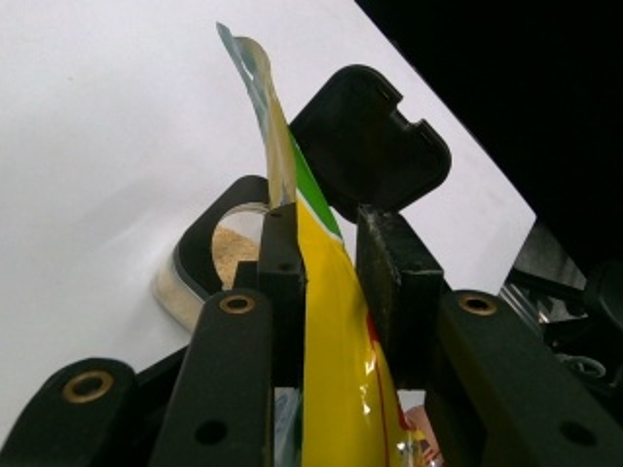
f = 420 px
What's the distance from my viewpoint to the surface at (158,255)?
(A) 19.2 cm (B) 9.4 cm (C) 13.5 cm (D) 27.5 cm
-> (D)
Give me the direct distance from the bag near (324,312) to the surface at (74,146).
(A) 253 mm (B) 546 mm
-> (A)
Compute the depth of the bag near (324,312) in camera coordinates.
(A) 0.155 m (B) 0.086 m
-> (B)
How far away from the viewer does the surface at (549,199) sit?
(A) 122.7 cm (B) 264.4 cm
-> (A)
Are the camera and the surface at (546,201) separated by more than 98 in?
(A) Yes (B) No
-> (B)
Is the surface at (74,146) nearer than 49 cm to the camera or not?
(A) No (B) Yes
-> (B)
